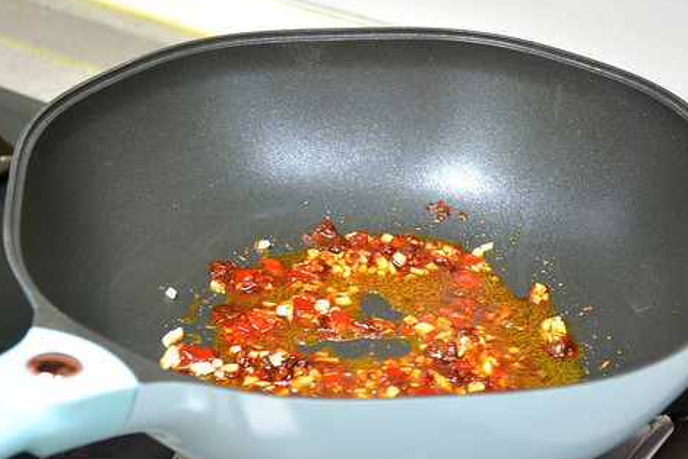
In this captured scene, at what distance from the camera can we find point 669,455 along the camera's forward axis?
738 millimetres

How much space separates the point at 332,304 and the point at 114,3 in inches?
25.2

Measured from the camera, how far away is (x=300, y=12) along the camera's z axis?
46.5 inches

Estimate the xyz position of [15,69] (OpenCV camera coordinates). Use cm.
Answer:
(-43, -21, 130)

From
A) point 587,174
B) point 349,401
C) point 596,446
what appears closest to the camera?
point 349,401

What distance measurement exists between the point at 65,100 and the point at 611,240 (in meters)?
0.47

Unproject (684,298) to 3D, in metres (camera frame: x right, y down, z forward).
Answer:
(0.26, 0.05, 0.77)

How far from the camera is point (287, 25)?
1191 millimetres

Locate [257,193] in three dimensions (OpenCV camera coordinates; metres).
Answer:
(-0.08, -0.03, 0.95)

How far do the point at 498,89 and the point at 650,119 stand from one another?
0.15 m

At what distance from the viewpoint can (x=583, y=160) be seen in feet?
2.94

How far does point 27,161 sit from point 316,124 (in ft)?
1.09

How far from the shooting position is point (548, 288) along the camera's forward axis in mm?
876

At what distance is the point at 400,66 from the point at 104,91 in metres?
0.27

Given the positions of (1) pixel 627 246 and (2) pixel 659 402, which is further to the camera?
(1) pixel 627 246

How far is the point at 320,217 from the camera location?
3.13 feet

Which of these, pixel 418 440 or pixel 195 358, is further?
pixel 195 358

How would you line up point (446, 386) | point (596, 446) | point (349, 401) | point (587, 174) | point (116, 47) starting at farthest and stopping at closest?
point (116, 47), point (587, 174), point (446, 386), point (596, 446), point (349, 401)

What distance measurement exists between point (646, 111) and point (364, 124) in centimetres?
26

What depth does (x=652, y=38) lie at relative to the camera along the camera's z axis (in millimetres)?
981

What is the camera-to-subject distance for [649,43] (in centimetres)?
99

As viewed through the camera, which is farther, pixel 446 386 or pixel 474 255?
pixel 474 255

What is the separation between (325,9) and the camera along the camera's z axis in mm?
1170
